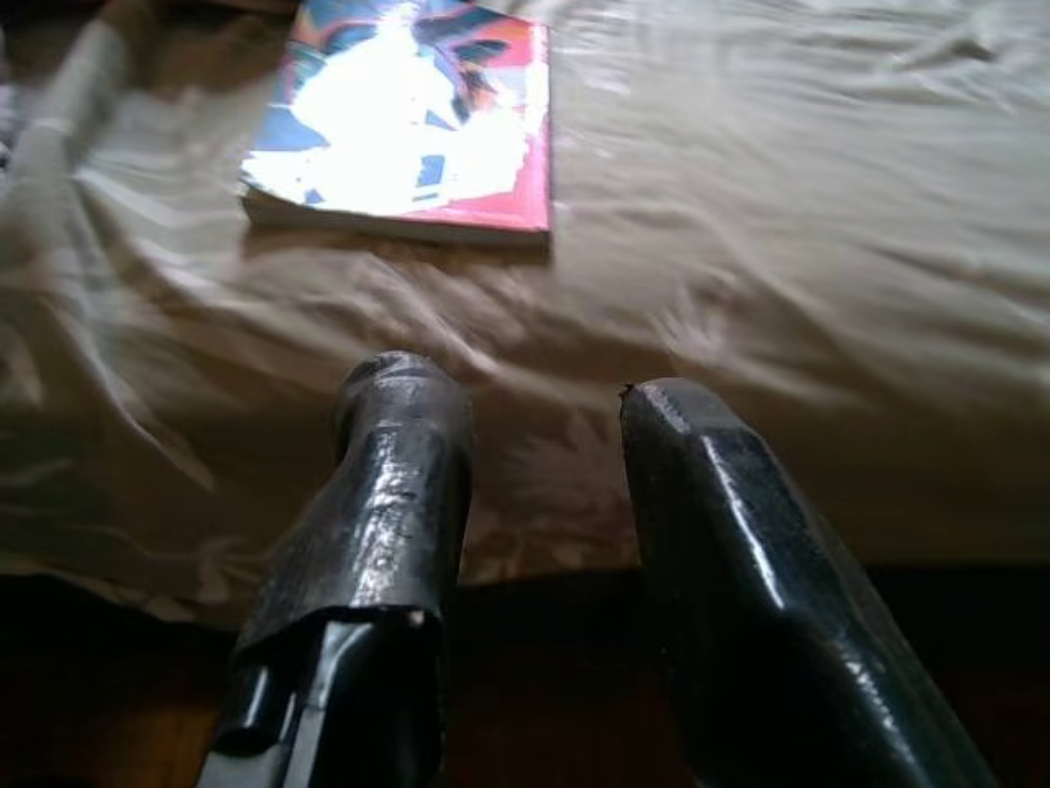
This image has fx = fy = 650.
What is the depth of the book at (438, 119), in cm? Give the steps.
Actual size: about 15.9 cm
Edges: (264, 115), (548, 123)
Size in the image = sqrt((548 - 264)^2 + (123 - 115)^2) = 284 px
Distance = focal length * actual size / size in the image = 650 * 15.9 / 284 = 36.4 cm
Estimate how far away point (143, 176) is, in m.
0.327
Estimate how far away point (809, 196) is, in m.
0.378
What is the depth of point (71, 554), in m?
0.349
